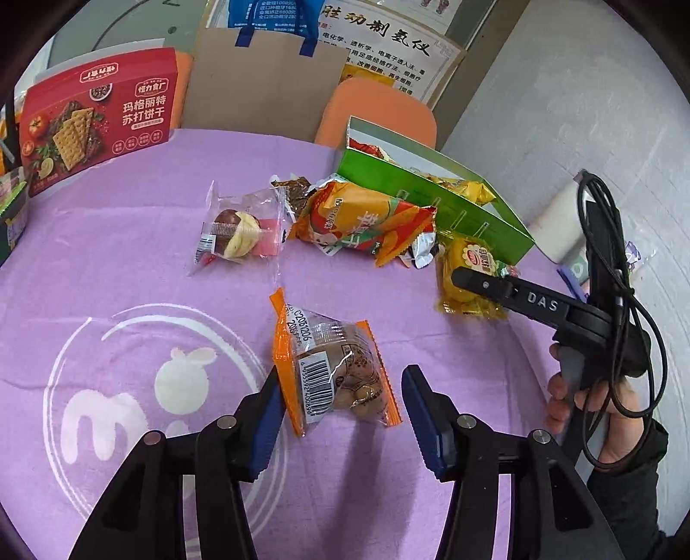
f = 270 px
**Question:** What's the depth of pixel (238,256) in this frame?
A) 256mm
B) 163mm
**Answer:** B

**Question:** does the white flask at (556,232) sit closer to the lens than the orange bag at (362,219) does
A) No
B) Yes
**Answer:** A

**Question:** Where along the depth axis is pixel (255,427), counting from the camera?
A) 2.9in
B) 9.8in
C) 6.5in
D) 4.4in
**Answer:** A

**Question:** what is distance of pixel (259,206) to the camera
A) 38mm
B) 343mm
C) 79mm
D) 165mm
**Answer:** D

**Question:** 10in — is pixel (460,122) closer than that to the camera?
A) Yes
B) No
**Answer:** B

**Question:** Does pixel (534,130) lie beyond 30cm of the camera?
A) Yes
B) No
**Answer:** A

